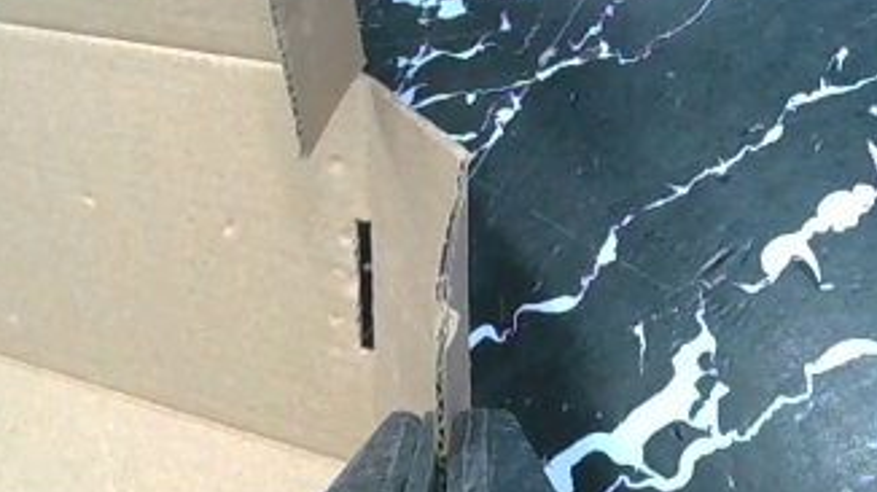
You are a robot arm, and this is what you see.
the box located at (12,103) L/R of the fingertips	Left.
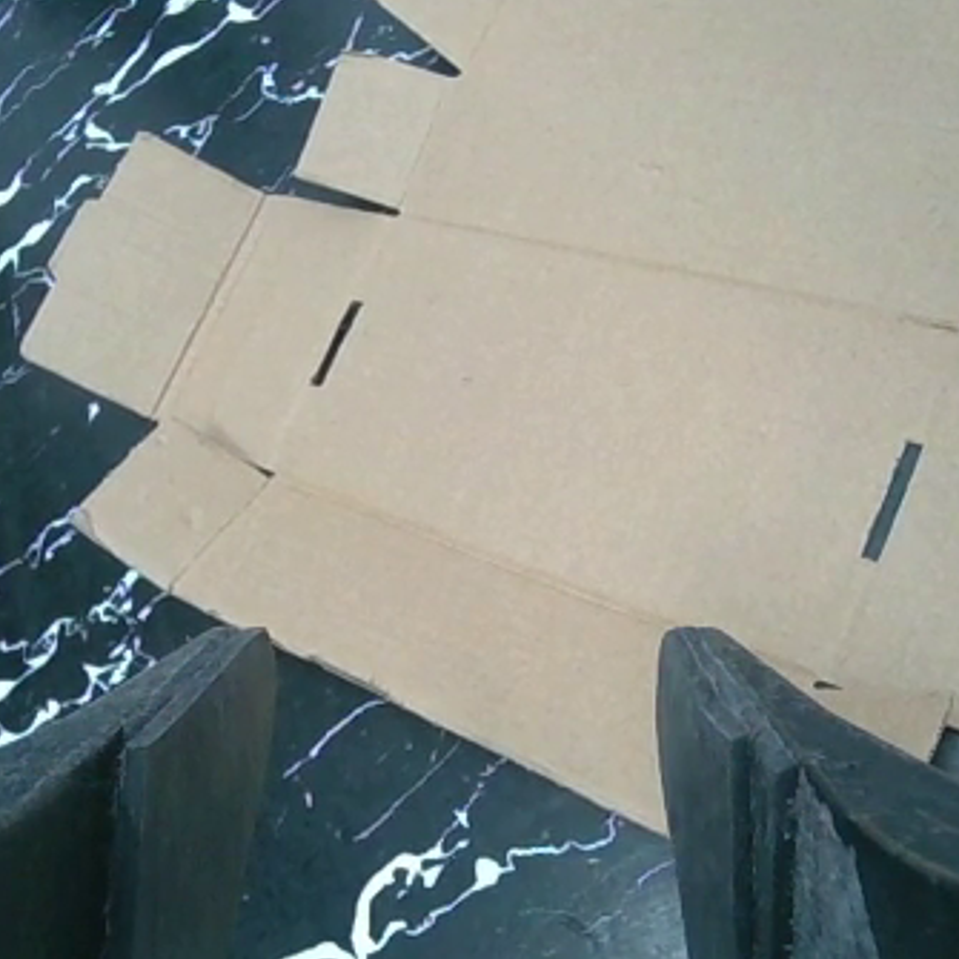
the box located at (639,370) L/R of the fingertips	Right.
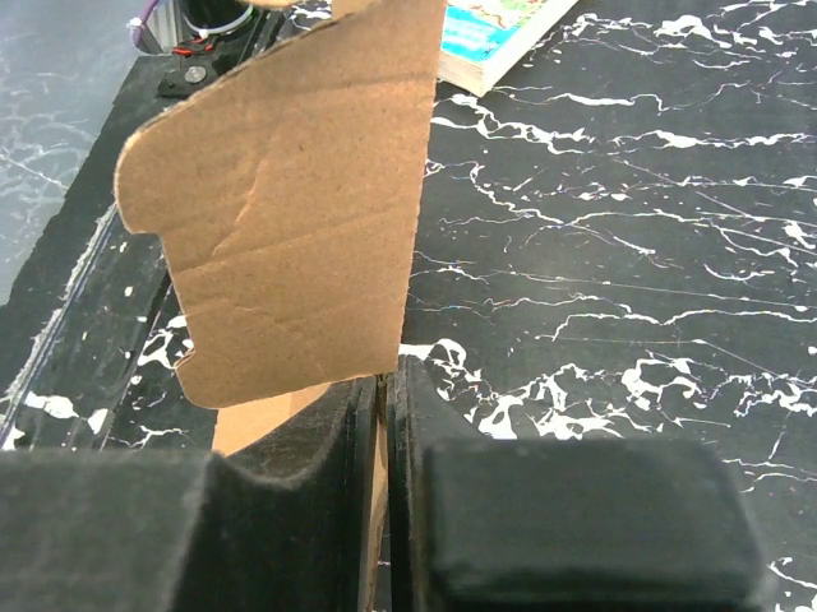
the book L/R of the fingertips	Right.
